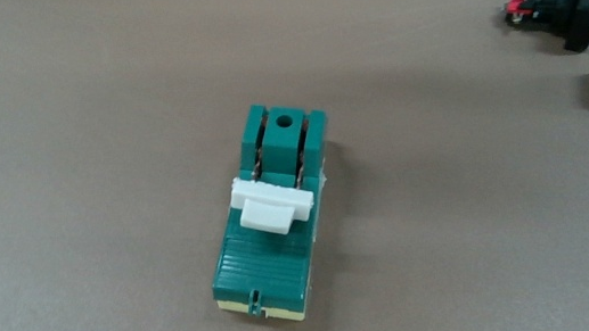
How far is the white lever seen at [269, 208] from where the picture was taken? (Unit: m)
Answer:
About 0.204m from the camera.
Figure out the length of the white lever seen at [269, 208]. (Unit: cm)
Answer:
I make the white lever seen at [269, 208] about 3.7cm.
